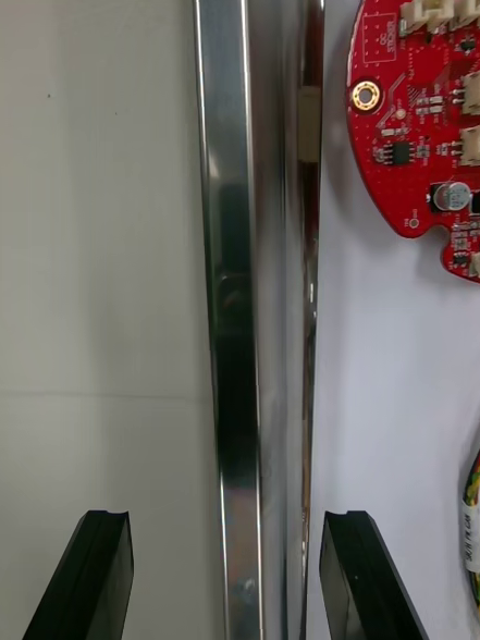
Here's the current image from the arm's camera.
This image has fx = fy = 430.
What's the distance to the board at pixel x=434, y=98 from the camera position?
0.10 m
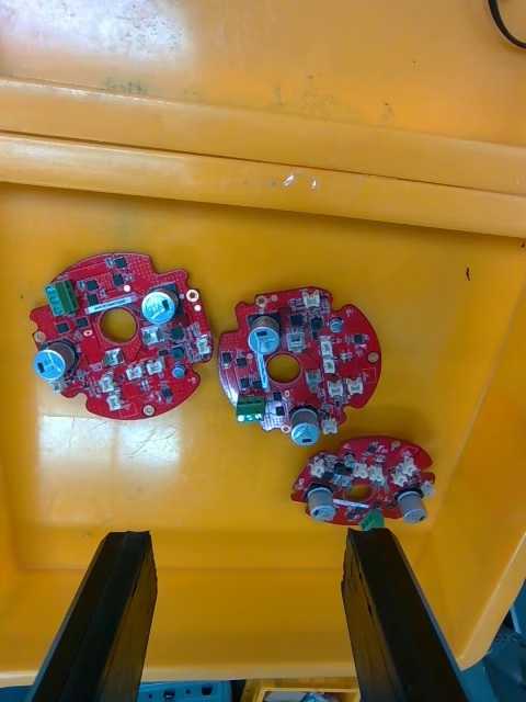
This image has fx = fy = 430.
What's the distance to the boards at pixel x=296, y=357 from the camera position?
0.24 m
